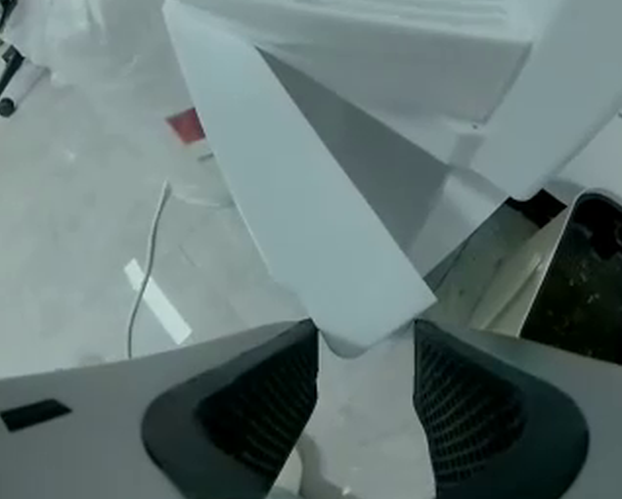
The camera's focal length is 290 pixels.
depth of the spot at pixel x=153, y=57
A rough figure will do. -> 25 cm.
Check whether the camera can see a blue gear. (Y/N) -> N.
